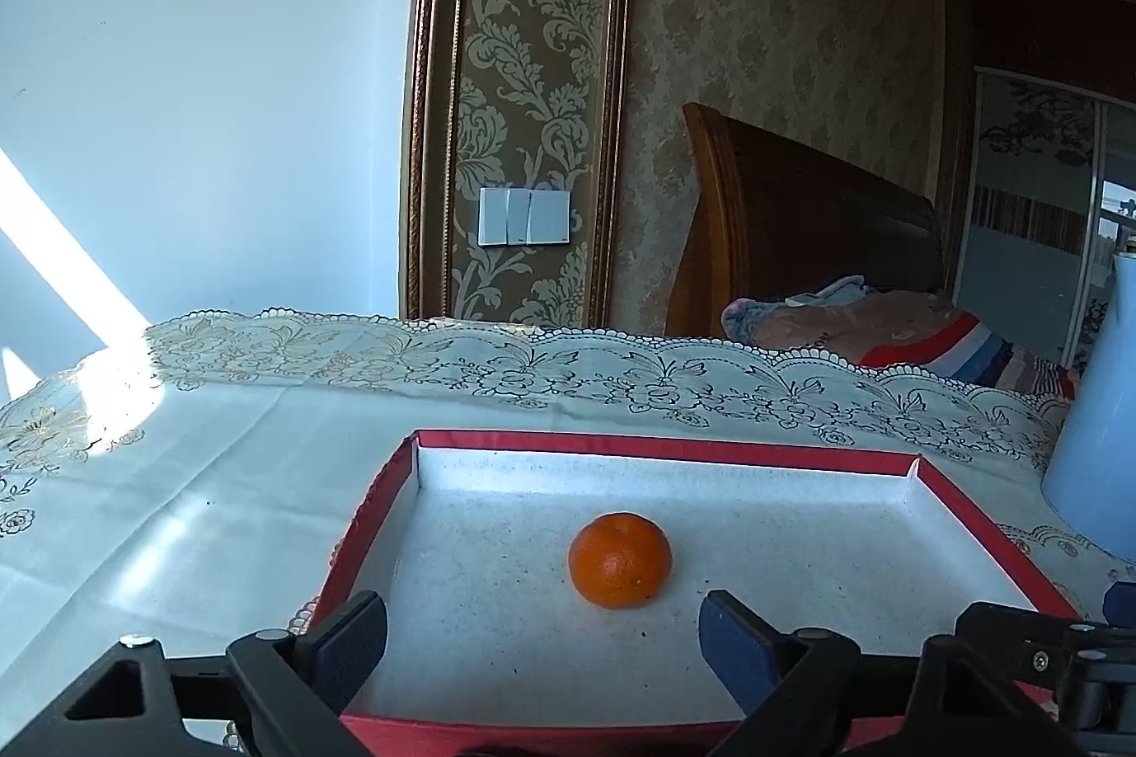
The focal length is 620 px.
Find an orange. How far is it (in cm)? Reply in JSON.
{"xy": [619, 560], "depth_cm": 24.5}
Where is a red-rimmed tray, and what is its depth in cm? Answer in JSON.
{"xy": [659, 444], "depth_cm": 34.0}
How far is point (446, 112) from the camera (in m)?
0.768
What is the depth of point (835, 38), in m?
1.387
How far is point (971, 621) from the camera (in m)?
0.162
